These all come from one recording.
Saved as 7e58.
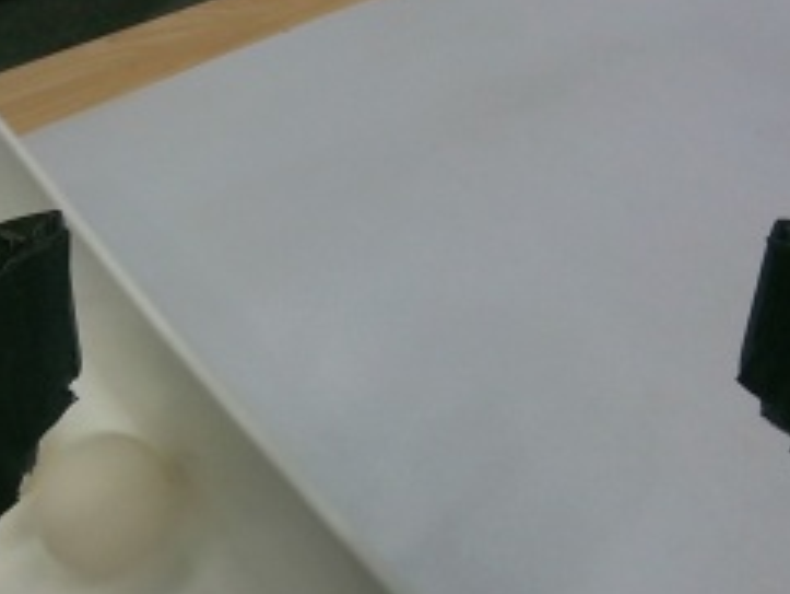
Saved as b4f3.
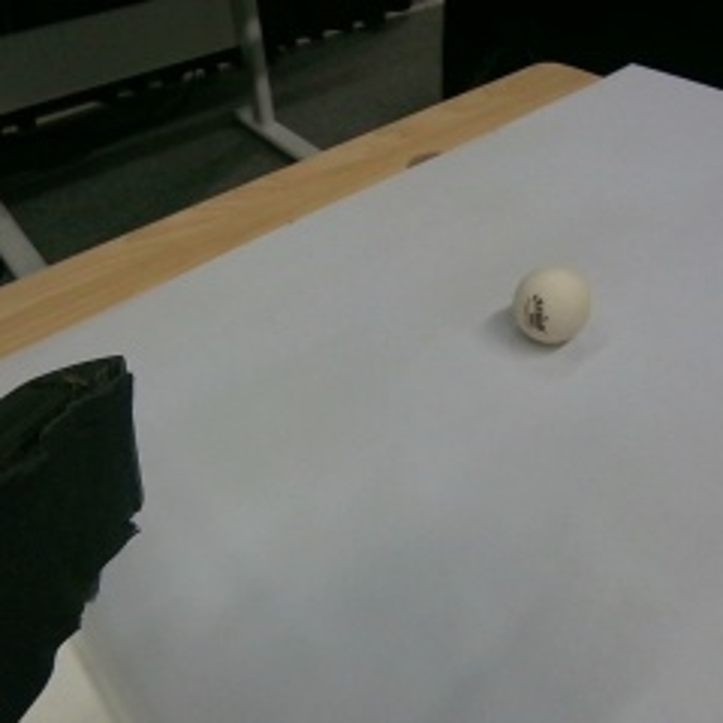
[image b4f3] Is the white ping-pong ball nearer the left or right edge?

Right

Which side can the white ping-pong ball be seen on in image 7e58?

Left

